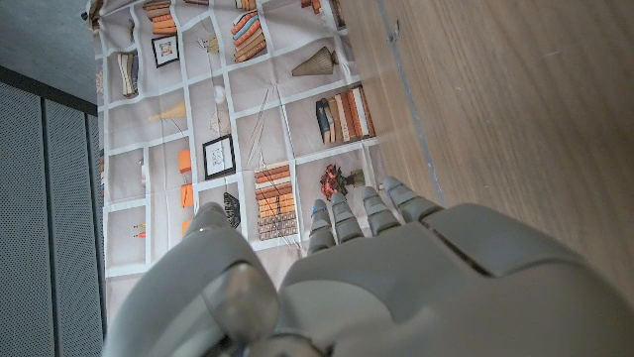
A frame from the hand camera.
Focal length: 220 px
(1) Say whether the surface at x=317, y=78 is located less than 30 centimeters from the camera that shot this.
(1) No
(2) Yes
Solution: (1)
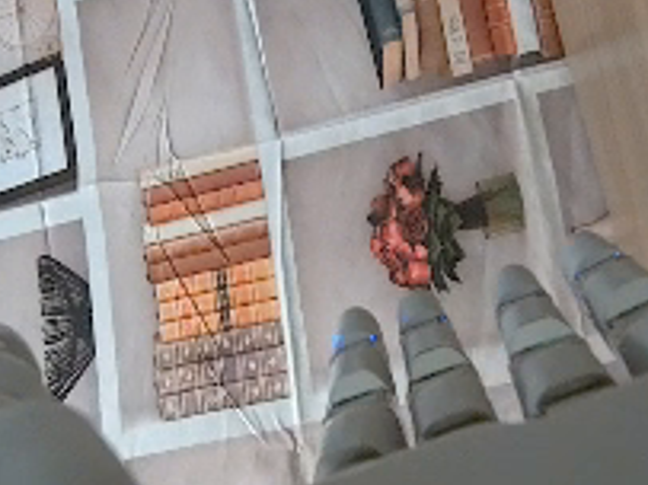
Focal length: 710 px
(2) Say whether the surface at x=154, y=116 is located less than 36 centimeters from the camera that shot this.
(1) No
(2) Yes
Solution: (1)
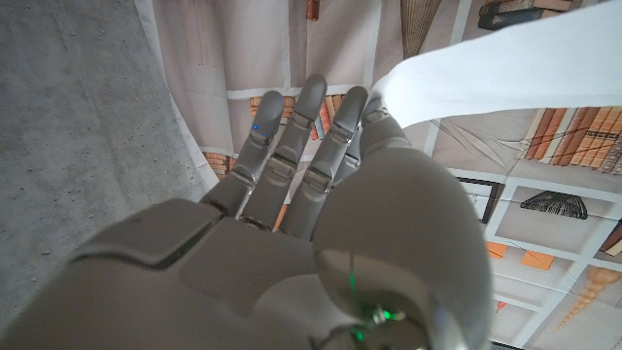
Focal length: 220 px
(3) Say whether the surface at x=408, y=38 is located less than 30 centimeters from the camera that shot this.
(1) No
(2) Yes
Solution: (1)
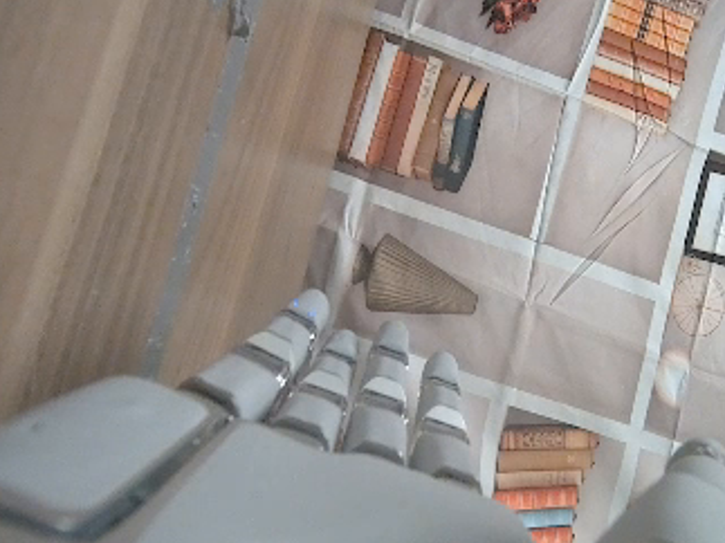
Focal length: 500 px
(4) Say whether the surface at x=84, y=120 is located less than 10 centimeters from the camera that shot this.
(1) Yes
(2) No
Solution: (2)
